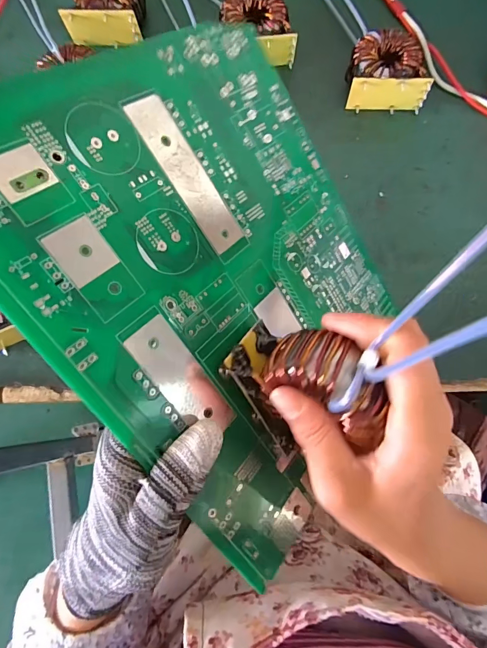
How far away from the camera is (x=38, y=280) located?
16.3cm

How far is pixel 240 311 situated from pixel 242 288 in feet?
0.046

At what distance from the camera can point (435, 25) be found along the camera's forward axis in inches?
16.42

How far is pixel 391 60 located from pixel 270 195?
9.55 inches

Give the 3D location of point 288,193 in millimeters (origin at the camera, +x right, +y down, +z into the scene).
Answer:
(31, -90, 252)

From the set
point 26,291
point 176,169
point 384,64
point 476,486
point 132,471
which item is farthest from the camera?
point 476,486

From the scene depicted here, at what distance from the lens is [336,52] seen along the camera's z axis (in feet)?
1.304

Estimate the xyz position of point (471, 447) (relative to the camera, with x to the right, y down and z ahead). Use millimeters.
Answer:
(277, 149, 454)

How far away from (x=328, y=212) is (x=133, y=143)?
0.146 m

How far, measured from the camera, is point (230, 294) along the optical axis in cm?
22.1

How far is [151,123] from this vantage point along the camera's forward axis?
0.644 feet

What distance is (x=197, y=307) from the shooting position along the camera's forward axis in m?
0.207

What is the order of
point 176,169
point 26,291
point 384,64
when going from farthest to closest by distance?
point 384,64, point 176,169, point 26,291

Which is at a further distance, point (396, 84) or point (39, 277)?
point (396, 84)

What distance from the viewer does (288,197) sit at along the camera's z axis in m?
0.252

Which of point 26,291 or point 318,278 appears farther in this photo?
point 318,278

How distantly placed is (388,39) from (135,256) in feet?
1.187

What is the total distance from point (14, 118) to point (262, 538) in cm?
24.9

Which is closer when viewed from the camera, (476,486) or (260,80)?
(260,80)

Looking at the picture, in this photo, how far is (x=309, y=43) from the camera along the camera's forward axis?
40.3 centimetres

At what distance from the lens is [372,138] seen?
1.229 feet

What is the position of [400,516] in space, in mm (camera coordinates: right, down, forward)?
(75, 91, 181)

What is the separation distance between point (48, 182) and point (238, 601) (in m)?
0.268
